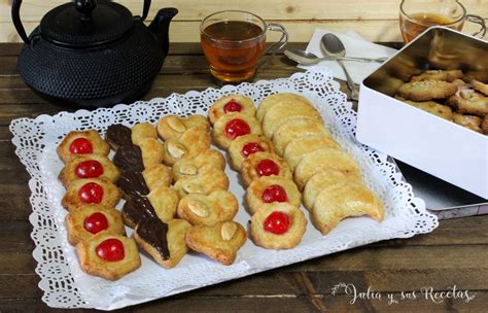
### Camera-to-teapot spout @ (163,27) range?
Maybe 1096 millimeters.

### depth from camera for the metal spoon @ (315,59)
Roughly 1159 millimeters from the viewpoint.

### Judge whether the white paper doily @ (196,266) lies more than 500 millimeters away from the camera. Yes or no?
yes

### Work out how far the golden baked cookie @ (344,205) is from the camera's viewpoint.
About 930 millimeters.

### Could you work out the distance between the golden baked cookie @ (344,205) and the teapot spout @ (163,27)?
It comes to 300 millimeters.

### What's the distance to pixel (49,141) from the camera position?
About 1034 millimeters.

### From the camera's point of view, is pixel (469,160) more than 1700 millimeters away? Yes or no?
no

